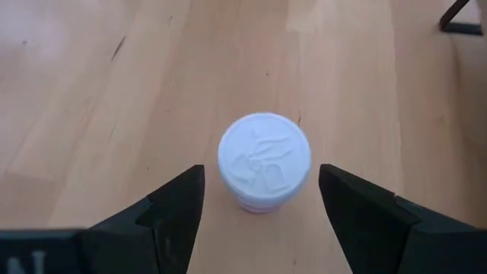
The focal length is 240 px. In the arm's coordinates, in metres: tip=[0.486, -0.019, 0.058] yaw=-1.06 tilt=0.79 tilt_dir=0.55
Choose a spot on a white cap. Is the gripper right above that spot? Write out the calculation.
White cap: at (264, 160)
Spot straight below the gripper: (265, 177)
Error right in the image: about -0.001 m
Error up in the image: about 0.003 m
Image right, in the arm's axes = (cos(yaw), sin(yaw)) = (cos(-1.06), sin(-1.06)) = (0.489, -0.872)
Image up, in the arm's axes = (-sin(yaw), cos(yaw)) = (0.872, 0.489)
Move = error right * image right + error up * image up = -0.001 * (0.489, -0.872) + 0.003 * (0.872, 0.489) = (0.002, 0.002) m
Goal = tip + move = (0.486, -0.019) + (0.002, 0.002) = (0.488, -0.017) m
Length of the move = sqrt(0.002^2 + 0.002^2) = 0.003 m
Lined up (within 0.02 m)? 0.003 < 0.02, so yes
